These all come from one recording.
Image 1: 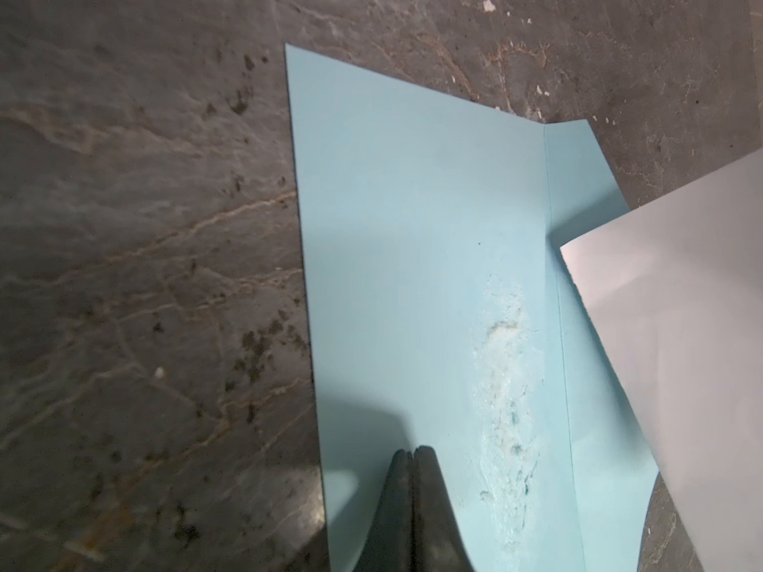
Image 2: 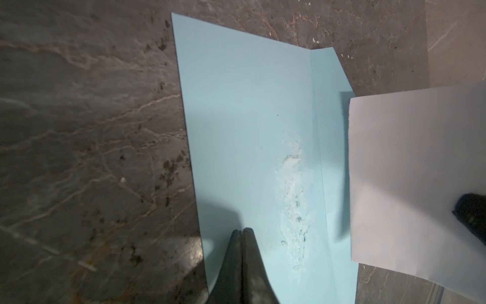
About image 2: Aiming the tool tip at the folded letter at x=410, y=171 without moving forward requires 12.4 centimetres right and 1.5 centimetres up.
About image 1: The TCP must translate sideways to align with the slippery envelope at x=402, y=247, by 0.2 centimetres left.
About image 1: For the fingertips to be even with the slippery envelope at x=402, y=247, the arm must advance 3.3 centimetres.
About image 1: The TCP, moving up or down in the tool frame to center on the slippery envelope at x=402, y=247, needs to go 5.1 centimetres up.
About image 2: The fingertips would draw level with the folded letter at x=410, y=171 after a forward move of 4.0 centimetres.
